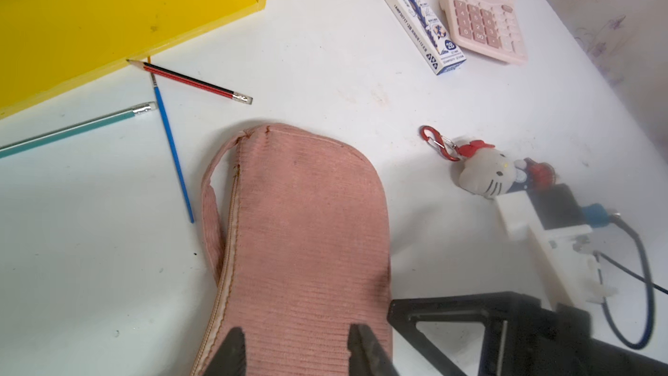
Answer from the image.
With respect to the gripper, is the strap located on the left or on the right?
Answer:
left
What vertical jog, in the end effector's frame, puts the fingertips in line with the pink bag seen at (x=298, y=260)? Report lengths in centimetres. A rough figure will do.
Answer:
down 9
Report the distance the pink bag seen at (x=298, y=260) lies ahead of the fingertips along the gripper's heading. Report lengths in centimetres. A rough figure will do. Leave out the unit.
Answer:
13
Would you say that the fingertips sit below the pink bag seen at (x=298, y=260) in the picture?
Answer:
yes
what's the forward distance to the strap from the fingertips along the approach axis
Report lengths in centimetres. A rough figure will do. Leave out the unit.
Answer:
14
